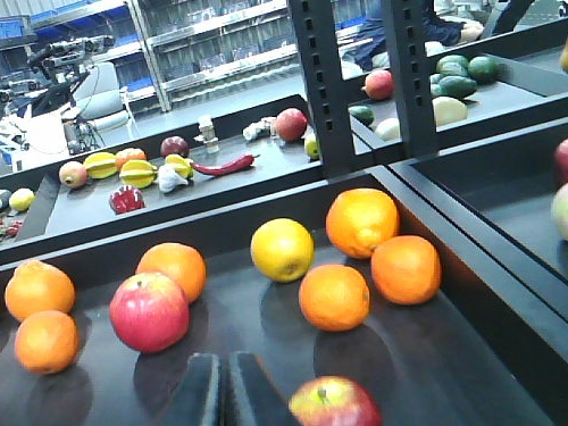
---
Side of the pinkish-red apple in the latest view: left.
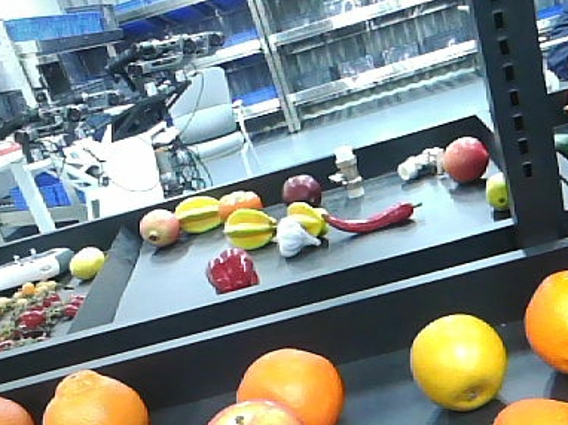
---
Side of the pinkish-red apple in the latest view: right.
